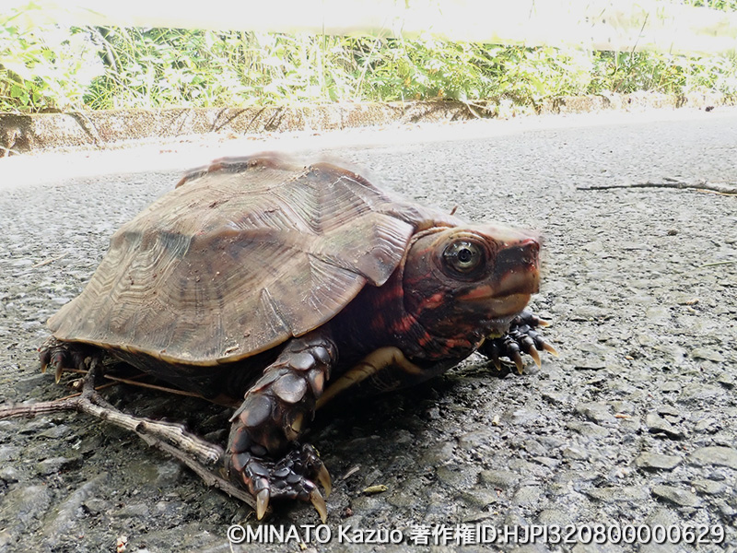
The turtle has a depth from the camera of 0.229 m.
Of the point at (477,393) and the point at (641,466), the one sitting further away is the point at (477,393).
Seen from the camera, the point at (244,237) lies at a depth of 0.250 m.
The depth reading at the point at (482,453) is 0.224 m.
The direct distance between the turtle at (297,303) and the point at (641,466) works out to 0.099 m.
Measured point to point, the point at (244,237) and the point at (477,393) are 0.084 m apart.
